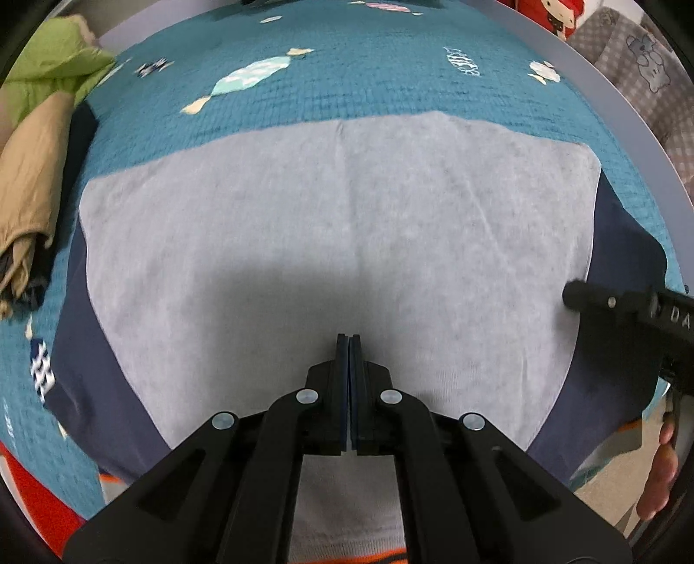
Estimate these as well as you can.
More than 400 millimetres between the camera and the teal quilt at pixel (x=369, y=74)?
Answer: no
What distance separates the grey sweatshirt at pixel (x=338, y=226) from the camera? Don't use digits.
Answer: one hundred thirty-three millimetres
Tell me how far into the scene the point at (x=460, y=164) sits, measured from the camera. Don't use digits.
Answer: one hundred forty-one millimetres
